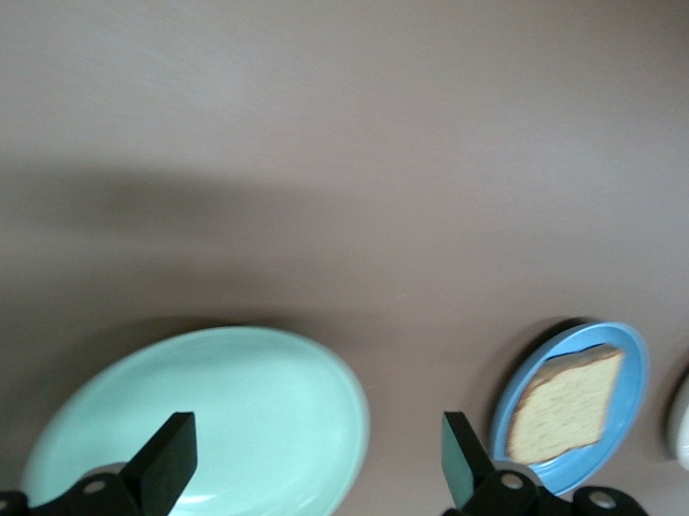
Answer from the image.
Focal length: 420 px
Since the blue plate at (631,355) won't move, the pale green plate at (269,407) must go to the right in the image to meet it.
With the pale green plate at (269,407) as reference, camera depth of the blue plate at (631,355): farther.
